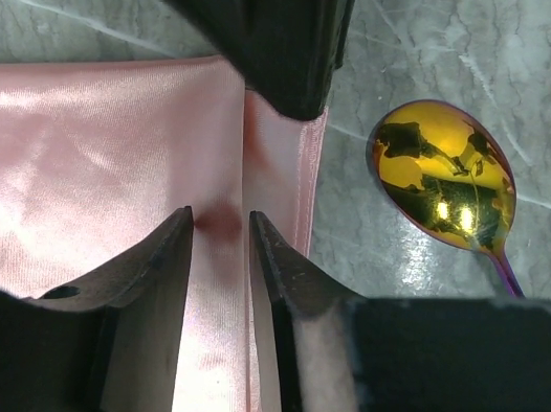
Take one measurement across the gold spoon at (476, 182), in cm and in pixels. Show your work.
True size: about 3.6 cm
Endpoints: (426, 233), (504, 155)
Apparent size = sqrt((504 - 426)^2 + (233 - 155)^2) = 110 px
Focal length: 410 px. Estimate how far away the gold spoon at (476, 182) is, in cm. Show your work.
Distance from the camera = focal length * true size / apparent size = 410 * 3.6 / 110 = 13.4 cm
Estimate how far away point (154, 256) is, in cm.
9.8
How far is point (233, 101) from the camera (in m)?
0.155
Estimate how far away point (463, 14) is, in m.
0.143
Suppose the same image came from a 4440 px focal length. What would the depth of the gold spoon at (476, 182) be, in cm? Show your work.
Distance from the camera = focal length * true size / apparent size = 4440 * 3.6 / 110 = 145.3 cm
